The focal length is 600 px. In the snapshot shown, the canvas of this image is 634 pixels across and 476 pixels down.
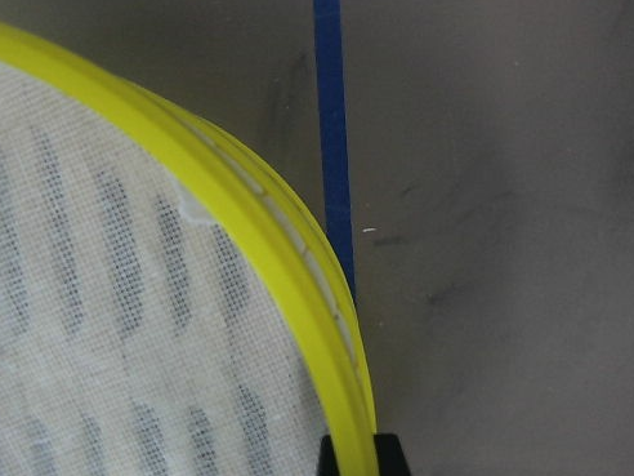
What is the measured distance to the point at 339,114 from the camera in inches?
9.00

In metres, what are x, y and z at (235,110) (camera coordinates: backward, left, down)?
(-0.229, 0.031, -0.049)

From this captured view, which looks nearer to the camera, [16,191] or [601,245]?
[16,191]

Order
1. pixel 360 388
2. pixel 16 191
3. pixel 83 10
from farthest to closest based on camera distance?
pixel 83 10 > pixel 16 191 > pixel 360 388

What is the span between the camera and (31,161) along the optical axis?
0.146 meters

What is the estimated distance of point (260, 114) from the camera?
22.9 cm

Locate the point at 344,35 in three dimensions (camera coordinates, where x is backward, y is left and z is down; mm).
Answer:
(-225, -10, -76)

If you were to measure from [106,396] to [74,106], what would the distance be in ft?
0.243

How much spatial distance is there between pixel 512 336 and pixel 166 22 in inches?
7.12

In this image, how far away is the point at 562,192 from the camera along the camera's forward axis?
0.230 metres

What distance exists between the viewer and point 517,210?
0.231m

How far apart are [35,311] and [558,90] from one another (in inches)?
7.64

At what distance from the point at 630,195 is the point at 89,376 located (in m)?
0.202

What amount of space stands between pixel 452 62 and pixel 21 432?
18.9 centimetres

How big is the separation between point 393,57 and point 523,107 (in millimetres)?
53

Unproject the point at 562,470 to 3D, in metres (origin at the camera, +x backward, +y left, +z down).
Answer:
(-0.242, -0.101, 0.095)

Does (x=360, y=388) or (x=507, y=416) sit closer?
(x=360, y=388)

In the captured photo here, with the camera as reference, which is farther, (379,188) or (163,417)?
(379,188)

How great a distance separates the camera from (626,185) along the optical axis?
0.229 m

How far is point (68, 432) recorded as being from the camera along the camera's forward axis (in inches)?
6.19

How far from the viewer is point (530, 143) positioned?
0.749ft

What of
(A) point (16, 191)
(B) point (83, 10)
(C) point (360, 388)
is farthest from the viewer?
(B) point (83, 10)

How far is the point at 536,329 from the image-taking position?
0.775 feet
